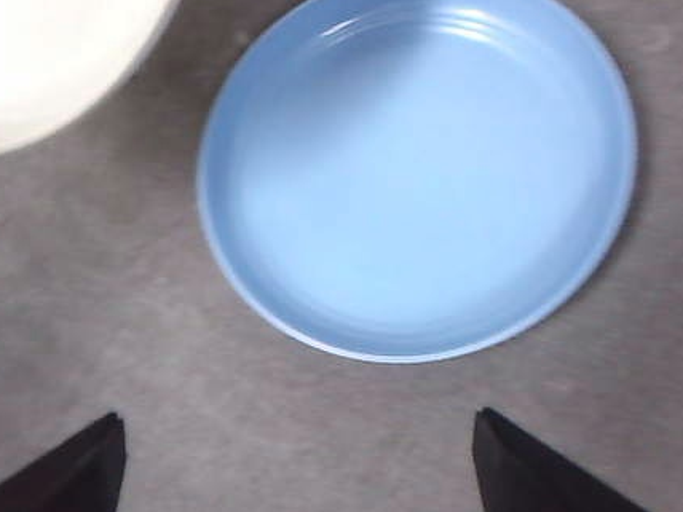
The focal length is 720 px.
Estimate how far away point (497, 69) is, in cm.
36.0
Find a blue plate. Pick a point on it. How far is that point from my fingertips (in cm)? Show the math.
Where the fingertips would meet: at (304, 435), depth ≈ 12.3 cm
Blue plate: at (418, 152), depth ≈ 35.7 cm
Forward = object depth − fingertip depth = 35.7 − 12.3 = 23.4 cm
Right of the fingertips ≈ 5.9 cm
Down from the fingertips ≈ -8.5 cm
Straight-line distance = √(forward² + right² + down²) = √(23.4² + 5.9² + (-8.5)²) = 25.6 cm
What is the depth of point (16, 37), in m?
0.32
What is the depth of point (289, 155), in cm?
36.9
